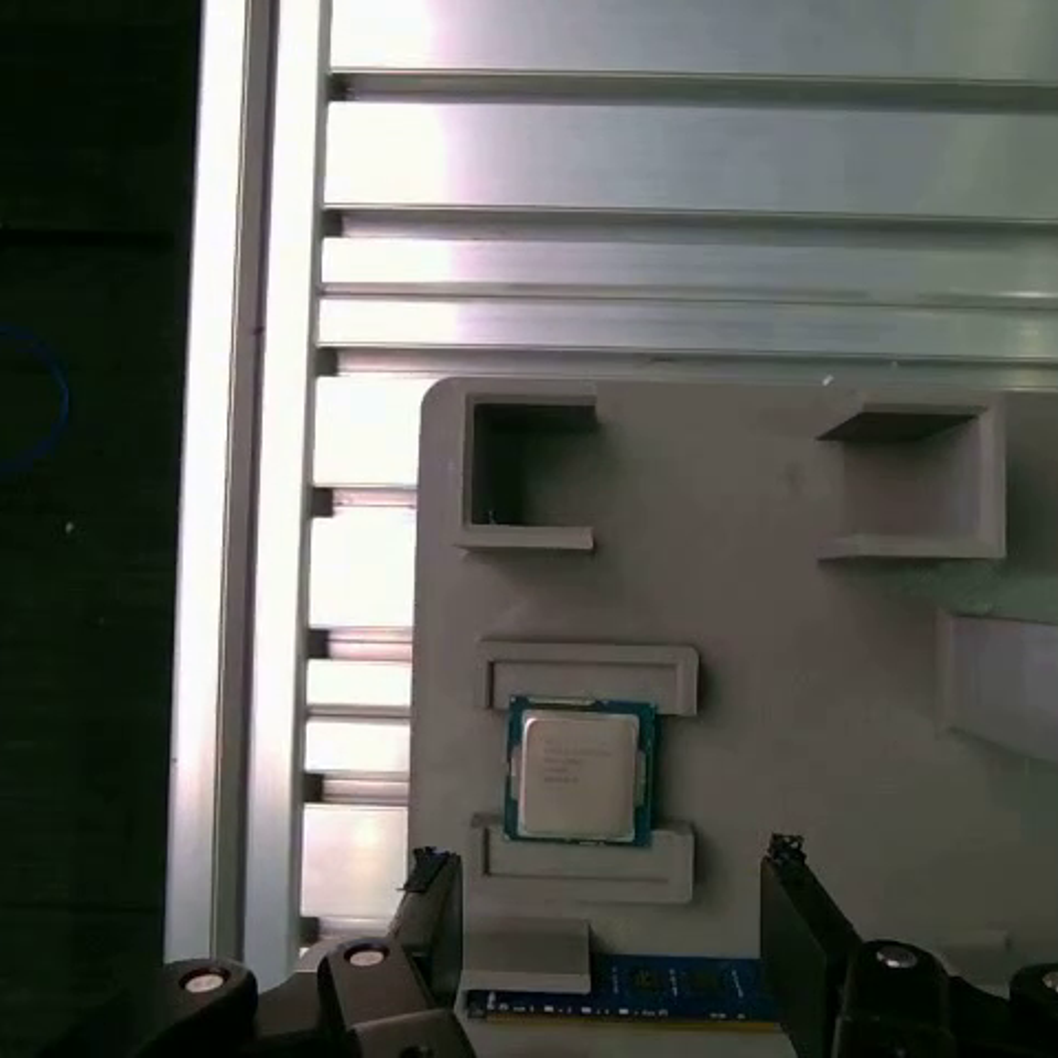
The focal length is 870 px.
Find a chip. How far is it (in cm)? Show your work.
Position in the image: (578, 754)
Endpoints: (509, 767), (652, 775)
Span in pixels = √((652 - 509)² + (775 - 767)²) = 143 px
Actual span ≈ 3.7 cm
Distance = focal length × actual span / span in pixels = 870 × 3.7 / 143 = 22.5 cm
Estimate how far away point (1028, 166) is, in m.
0.24
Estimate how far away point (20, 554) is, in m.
1.12
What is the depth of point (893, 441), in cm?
23.2
